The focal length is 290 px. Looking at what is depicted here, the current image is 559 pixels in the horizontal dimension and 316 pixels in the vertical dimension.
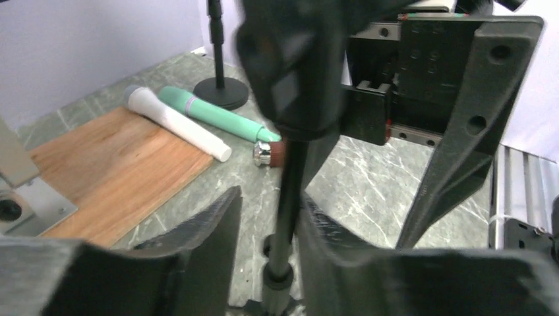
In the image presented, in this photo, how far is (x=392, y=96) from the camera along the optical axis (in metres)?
0.202

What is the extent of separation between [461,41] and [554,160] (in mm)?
536

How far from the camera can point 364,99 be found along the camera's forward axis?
0.666 ft

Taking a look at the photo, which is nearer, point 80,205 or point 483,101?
point 483,101

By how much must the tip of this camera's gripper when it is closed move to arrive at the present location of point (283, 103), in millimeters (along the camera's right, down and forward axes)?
(8, -35, -60)

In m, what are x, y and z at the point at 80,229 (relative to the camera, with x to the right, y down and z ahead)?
(-0.233, 0.082, 0.331)

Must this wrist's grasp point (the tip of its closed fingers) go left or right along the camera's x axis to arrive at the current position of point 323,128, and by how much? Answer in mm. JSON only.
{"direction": "right", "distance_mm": 21}

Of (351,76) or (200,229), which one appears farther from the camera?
(351,76)

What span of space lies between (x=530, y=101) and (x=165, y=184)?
591 millimetres

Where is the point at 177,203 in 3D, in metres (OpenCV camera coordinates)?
(-0.136, 0.059, 0.382)

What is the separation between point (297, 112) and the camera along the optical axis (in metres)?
0.091

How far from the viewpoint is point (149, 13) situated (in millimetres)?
590

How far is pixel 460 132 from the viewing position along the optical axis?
141mm

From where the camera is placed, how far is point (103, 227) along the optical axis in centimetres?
33.5

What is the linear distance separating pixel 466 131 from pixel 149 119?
0.474 metres

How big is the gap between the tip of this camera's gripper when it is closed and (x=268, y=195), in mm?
256

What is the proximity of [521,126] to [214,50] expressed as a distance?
558 millimetres

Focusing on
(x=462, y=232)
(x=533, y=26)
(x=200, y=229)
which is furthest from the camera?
(x=462, y=232)

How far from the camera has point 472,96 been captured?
0.442ft

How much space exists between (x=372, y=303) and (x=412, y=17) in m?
0.158

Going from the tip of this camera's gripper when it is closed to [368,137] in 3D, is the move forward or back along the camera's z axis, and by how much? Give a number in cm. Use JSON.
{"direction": "forward", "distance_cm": 7.7}

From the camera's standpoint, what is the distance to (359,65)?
0.202 meters

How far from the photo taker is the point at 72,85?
1.719ft

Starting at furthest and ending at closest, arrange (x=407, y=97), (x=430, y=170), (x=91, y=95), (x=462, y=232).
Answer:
1. (x=91, y=95)
2. (x=462, y=232)
3. (x=407, y=97)
4. (x=430, y=170)

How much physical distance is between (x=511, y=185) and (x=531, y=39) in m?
0.438

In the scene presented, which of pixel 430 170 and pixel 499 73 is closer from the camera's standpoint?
pixel 499 73

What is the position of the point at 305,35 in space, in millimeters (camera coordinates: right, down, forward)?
(7, -33, 76)
